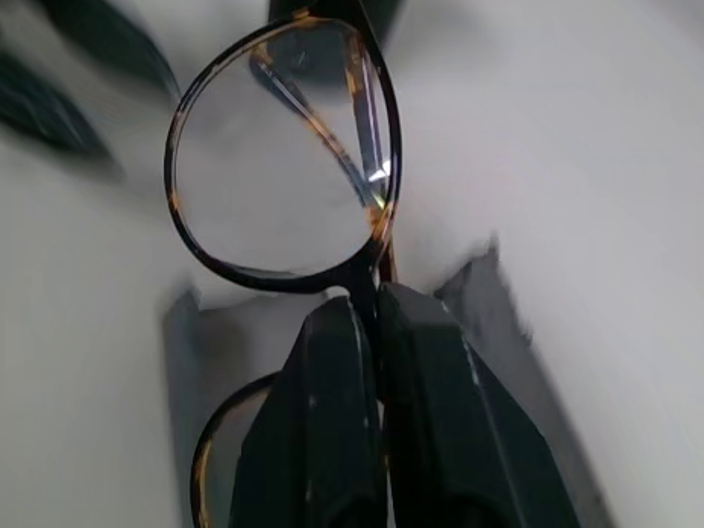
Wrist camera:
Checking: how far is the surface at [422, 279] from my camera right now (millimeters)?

Its depth is about 233 mm.

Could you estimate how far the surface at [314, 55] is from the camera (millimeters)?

About 125 mm.

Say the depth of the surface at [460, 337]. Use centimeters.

The camera is 7.6 cm from the surface at [460, 337].

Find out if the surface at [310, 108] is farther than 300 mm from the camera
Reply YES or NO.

NO

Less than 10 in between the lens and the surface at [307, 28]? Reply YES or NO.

YES

